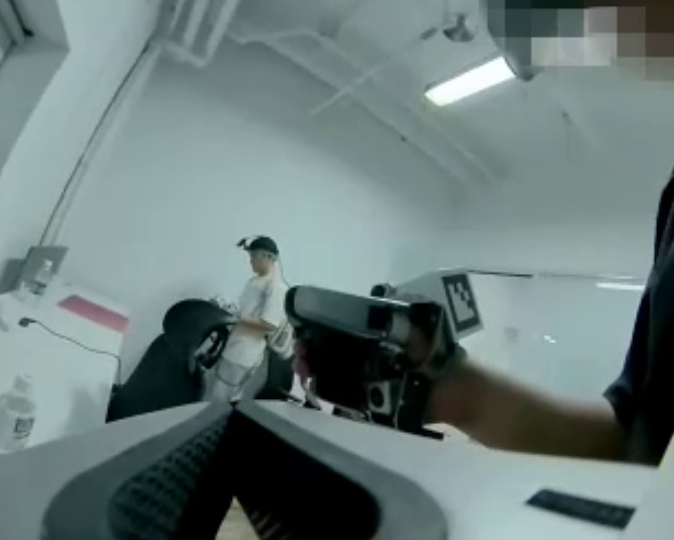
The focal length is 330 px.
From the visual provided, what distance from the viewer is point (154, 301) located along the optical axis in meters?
2.12

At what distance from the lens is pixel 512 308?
316.0 cm

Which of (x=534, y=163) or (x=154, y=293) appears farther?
(x=534, y=163)

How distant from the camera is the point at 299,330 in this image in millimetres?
273

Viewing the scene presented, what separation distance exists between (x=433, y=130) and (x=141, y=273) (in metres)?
3.01

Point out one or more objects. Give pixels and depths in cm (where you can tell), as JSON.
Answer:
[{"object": "standing person", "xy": [255, 308]}, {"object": "dark chair", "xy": [165, 363], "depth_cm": 75.4}, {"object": "bottle", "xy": [14, 415], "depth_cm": 28.6}]

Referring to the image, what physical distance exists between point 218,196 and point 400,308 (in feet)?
7.68

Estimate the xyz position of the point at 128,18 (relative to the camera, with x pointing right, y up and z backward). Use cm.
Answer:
(-94.0, 126.4, -114.6)

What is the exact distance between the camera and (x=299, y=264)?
278.2 cm

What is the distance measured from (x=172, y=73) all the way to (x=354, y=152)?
1.74 meters

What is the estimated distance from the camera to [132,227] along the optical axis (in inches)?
78.43

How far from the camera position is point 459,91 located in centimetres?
202.4

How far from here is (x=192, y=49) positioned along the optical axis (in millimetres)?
1976

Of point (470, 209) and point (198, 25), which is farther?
point (470, 209)

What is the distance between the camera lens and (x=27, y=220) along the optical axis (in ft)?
3.48

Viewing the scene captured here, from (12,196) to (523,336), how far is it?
12.111ft

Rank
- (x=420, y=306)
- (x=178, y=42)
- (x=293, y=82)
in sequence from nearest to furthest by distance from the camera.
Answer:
(x=420, y=306) → (x=178, y=42) → (x=293, y=82)

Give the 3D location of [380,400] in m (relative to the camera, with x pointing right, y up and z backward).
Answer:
(0.038, -0.104, -0.270)
